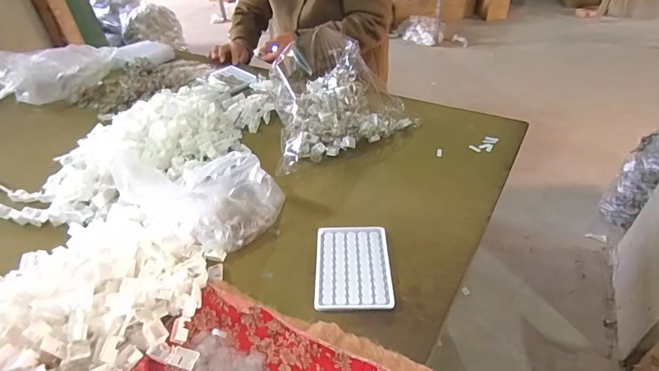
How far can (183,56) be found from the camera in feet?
3.753

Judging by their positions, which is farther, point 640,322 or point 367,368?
point 640,322

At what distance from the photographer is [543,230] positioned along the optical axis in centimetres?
152.9

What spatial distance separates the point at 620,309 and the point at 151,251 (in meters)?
1.342

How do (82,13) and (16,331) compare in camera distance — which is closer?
(16,331)

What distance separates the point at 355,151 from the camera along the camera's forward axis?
0.714 m

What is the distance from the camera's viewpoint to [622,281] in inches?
48.25

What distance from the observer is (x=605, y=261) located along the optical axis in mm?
1347

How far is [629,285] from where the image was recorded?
1.173m

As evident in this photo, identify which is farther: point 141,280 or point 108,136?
point 108,136

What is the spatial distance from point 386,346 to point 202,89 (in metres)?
0.724

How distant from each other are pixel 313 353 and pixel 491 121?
577 millimetres

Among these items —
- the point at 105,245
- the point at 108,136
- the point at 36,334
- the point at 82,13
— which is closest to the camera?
the point at 36,334

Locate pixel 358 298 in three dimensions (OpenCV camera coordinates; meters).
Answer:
(0.035, 0.136, 0.466)

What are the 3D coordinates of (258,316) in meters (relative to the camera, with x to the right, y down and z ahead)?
(-0.083, 0.153, 0.449)

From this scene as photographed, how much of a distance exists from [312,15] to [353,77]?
1.356ft

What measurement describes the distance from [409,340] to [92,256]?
38.0 cm

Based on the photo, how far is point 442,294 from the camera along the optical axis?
1.549 ft

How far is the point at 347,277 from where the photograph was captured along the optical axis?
49.0 centimetres

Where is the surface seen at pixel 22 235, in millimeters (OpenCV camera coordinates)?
(-492, 79, 616)

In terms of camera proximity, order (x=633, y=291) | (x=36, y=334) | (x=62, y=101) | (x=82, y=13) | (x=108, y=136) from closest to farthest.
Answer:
(x=36, y=334), (x=108, y=136), (x=62, y=101), (x=633, y=291), (x=82, y=13)

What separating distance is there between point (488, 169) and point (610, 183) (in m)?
1.243

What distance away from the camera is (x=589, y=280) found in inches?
51.20
